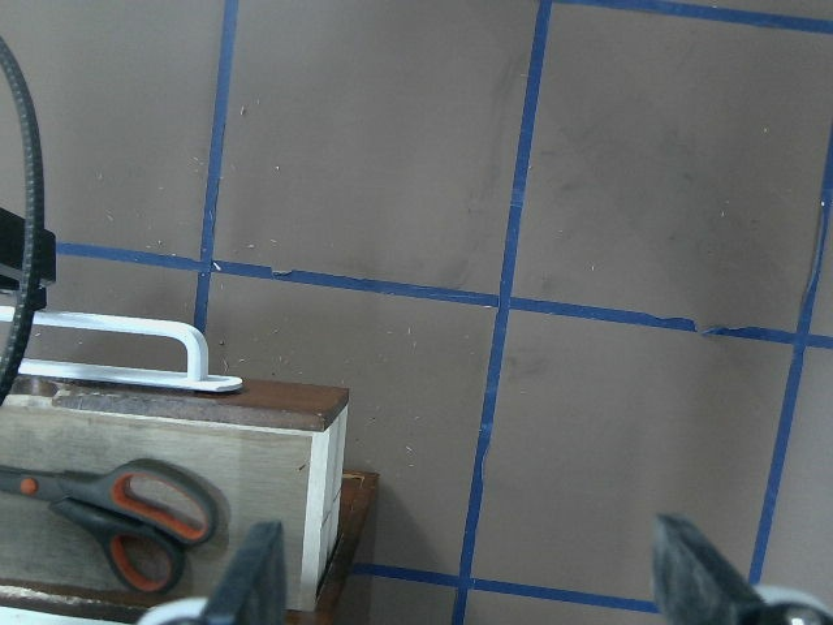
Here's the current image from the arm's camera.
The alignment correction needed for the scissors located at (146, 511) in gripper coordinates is 0.156 m left and 0.061 m down.
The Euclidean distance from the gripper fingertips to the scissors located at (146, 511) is 0.224 m.
